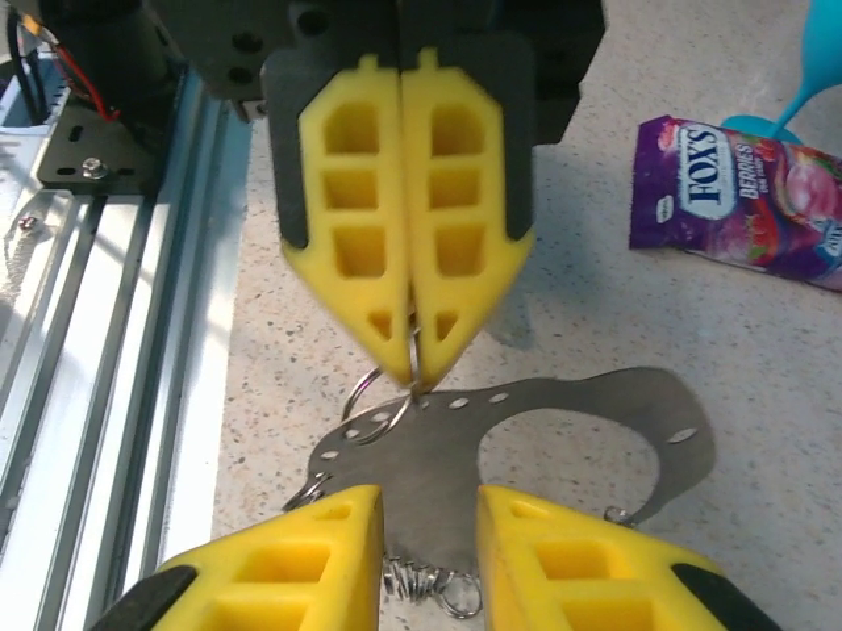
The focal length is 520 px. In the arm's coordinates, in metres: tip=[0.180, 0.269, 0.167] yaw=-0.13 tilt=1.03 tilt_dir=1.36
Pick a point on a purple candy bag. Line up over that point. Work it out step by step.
Purple candy bag: at (737, 197)
Going straight down, the gripper lands at: (384, 592)
Offset right in the picture: about 0.224 m
Offset up in the picture: about 0.229 m
Picture right, in the arm's axes = (cos(yaw), sin(yaw)) = (cos(-0.13), sin(-0.13)) = (0.992, -0.130)
Picture up, in the arm's axes = (-sin(yaw), cos(yaw)) = (0.130, 0.992)
Move = offset right * picture right + offset up * picture up = 0.224 * (0.992, -0.130) + 0.229 * (0.130, 0.992) = (0.252, 0.198) m
Target = tip + move = (0.180, 0.269) + (0.252, 0.198) = (0.432, 0.467) m
Length of the move = sqrt(0.252^2 + 0.198^2) = 0.320 m
Lined up before the move (within 0.02 m)? 0.320 >= 0.02, so no
